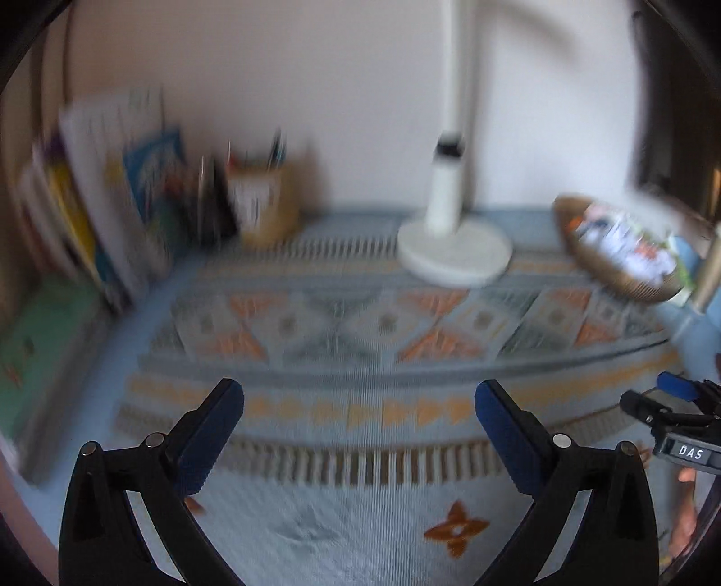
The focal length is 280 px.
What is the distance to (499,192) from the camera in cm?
39.6

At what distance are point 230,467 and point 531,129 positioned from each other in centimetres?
56.7

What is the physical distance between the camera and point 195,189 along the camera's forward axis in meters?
0.334

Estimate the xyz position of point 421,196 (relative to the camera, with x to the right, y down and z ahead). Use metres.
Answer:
(0.101, -0.167, 0.412)

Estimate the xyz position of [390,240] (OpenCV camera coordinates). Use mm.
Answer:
(47, -89, 393)

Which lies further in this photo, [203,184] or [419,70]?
[203,184]

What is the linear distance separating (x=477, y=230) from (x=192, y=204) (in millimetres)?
428

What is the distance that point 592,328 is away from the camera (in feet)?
0.816

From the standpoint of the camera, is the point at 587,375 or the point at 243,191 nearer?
the point at 587,375

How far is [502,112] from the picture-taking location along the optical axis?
0.996 ft

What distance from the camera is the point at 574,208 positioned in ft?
1.227

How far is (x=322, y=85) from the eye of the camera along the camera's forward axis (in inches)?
11.65

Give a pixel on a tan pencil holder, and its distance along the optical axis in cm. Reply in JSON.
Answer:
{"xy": [266, 208], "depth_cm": 34.2}

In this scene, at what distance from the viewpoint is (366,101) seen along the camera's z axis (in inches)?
12.31

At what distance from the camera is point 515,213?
411 mm

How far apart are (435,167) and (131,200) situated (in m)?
0.409

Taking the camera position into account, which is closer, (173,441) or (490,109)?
(173,441)

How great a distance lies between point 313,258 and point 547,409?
328mm
